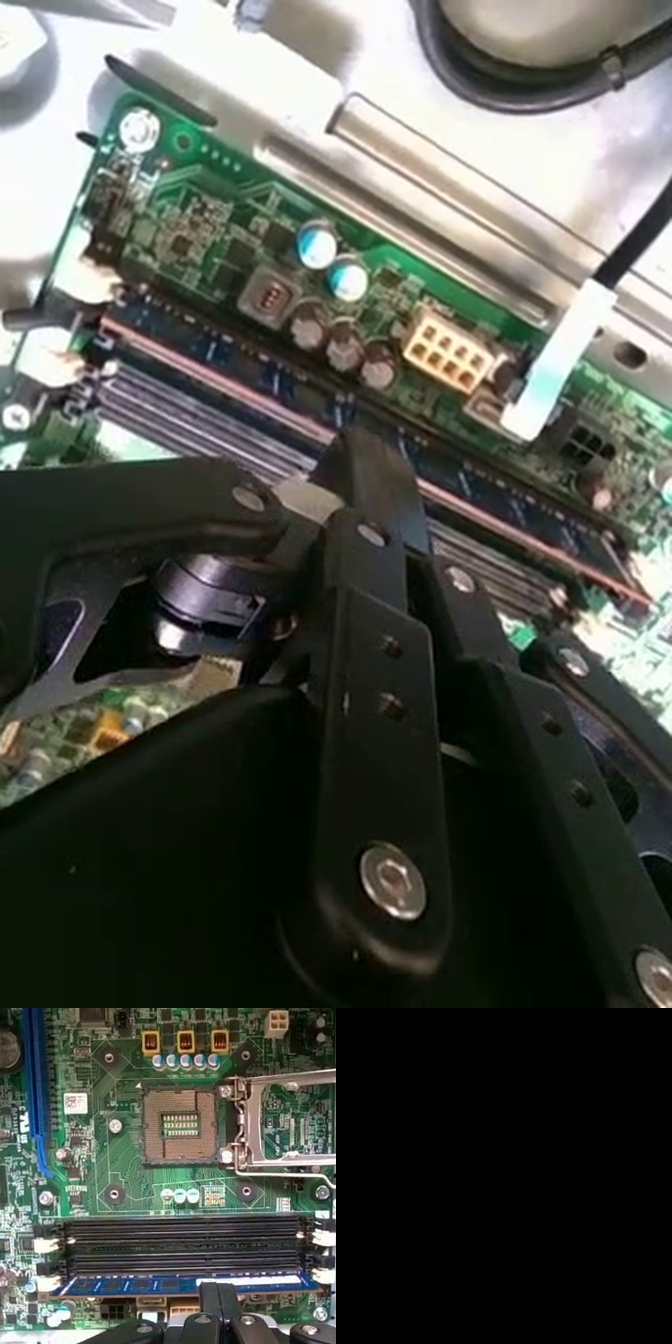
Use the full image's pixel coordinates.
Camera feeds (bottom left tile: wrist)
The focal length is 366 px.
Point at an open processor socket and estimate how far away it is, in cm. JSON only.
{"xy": [177, 1126], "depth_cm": 20.3}
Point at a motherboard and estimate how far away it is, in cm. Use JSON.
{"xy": [125, 1168], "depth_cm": 20.6}
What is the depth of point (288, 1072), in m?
0.201
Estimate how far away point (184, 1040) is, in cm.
19.5
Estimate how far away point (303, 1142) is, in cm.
20.5
